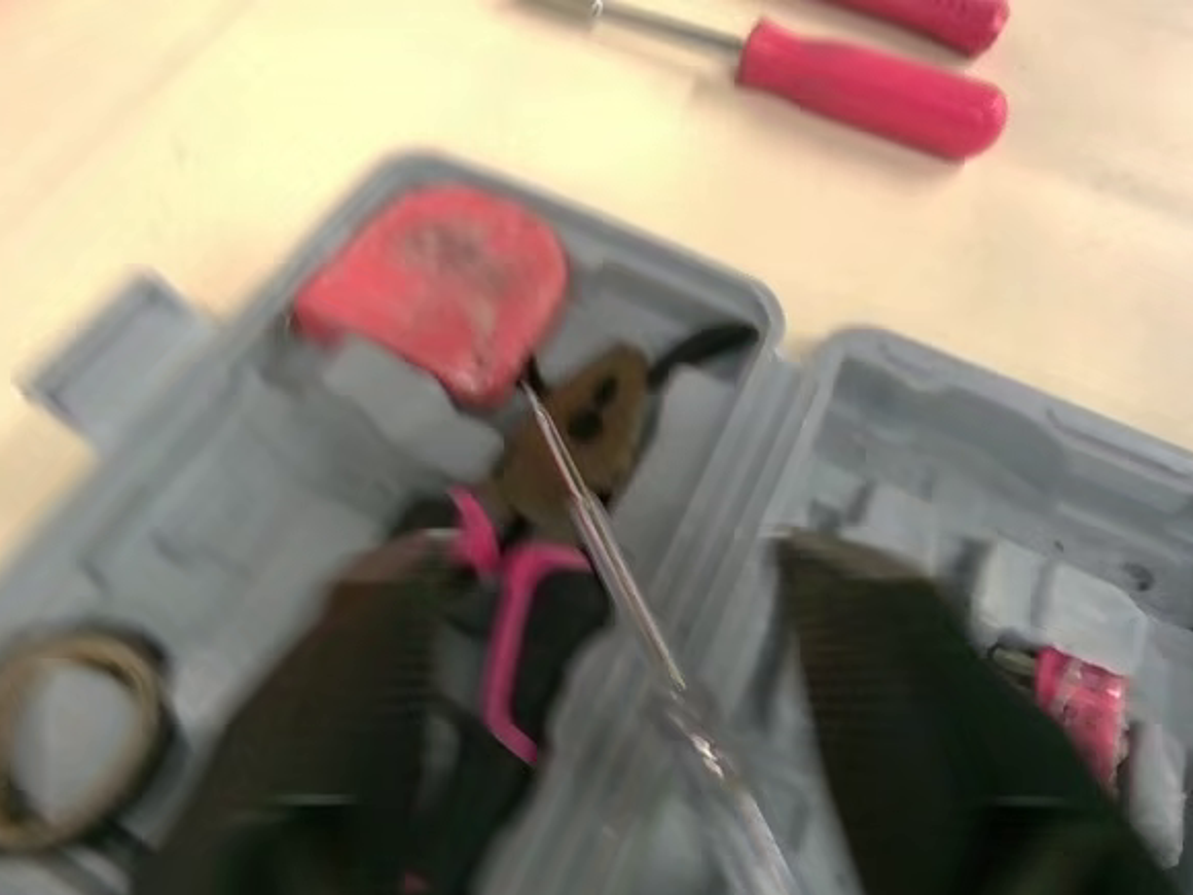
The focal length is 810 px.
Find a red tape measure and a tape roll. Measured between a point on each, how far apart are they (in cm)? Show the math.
Red tape measure: at (435, 278), depth ≈ 19.9 cm
Tape roll: at (54, 731), depth ≈ 15.4 cm
Offset across the image ≈ 12.0 cm
Depth offset = 19.9 − 15.4 = 4.5 cm
Distance = √(offset across the image² + depth offset²) = √(12.0² + 4.5²) = 12.8 cm
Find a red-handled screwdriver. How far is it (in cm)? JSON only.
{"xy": [864, 93], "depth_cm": 26.2}
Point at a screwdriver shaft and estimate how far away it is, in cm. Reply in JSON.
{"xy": [634, 601], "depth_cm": 16.7}
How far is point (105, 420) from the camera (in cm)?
17.5
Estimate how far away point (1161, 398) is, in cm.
22.3
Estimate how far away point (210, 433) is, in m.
0.185
